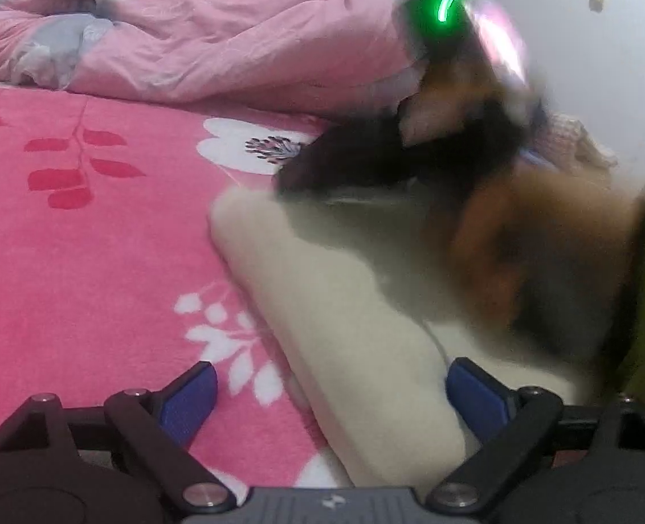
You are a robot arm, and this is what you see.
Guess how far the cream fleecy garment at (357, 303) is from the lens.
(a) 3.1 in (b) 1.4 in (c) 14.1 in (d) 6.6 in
d
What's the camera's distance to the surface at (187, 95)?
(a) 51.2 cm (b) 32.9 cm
a
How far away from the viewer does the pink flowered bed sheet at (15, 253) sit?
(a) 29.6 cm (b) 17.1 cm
b
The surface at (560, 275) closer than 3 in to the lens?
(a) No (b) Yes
a
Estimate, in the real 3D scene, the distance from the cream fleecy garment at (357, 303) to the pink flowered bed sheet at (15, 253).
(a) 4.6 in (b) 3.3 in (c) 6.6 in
c
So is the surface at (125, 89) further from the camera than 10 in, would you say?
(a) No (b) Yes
b
